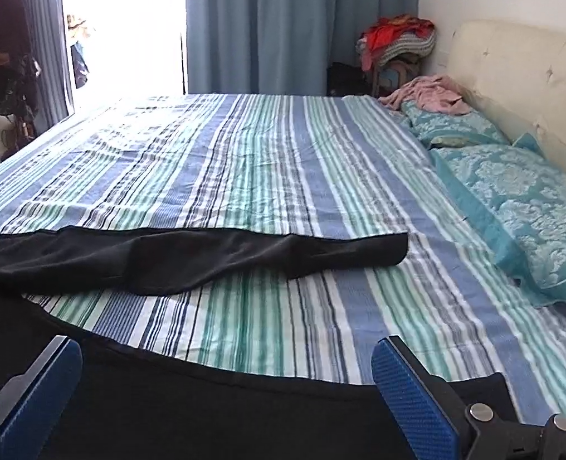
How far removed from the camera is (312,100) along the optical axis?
5.343ft

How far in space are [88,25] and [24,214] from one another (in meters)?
2.998

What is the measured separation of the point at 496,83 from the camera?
1.072m

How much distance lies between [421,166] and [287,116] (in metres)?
0.627

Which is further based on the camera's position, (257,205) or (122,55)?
(122,55)

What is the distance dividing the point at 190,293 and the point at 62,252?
245 millimetres

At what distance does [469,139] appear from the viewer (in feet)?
3.305

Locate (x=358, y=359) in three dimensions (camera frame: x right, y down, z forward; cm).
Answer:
(9.6, 15.4, 38.7)

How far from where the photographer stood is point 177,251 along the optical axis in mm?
525

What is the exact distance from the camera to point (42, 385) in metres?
0.071

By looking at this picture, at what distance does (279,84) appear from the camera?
7.468ft

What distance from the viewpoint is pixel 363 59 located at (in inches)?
80.37

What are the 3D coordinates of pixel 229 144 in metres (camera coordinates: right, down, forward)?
(-0.161, -0.266, 1.025)

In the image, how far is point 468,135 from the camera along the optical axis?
1.020 m

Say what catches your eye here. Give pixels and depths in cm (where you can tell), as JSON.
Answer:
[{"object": "pink garment", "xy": [432, 90], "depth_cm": 133.2}, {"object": "cream headboard", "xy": [565, 96]}]

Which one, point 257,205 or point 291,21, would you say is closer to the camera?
point 257,205

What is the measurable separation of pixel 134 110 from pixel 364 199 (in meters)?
1.148

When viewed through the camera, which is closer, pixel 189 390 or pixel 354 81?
pixel 189 390
